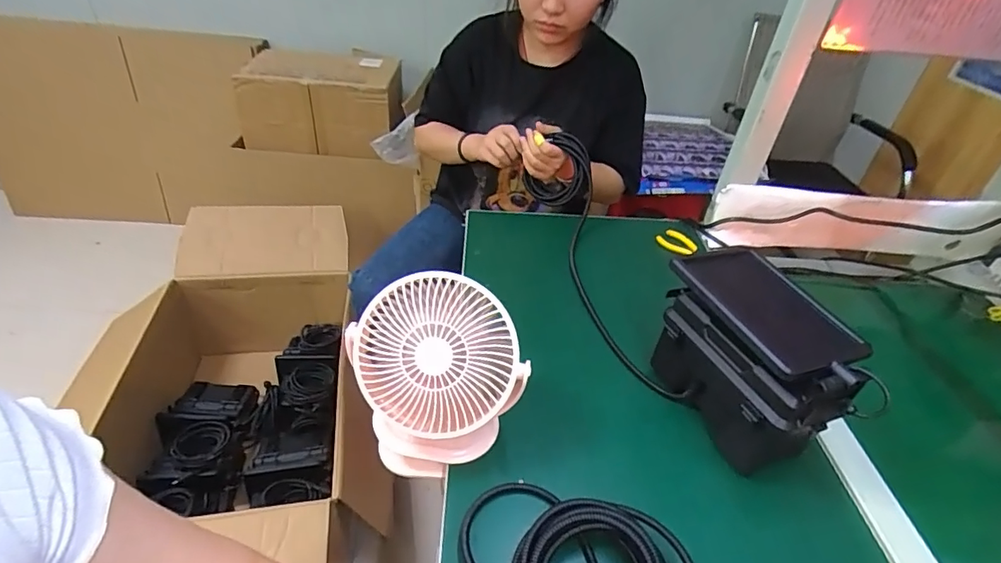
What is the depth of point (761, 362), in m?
0.473
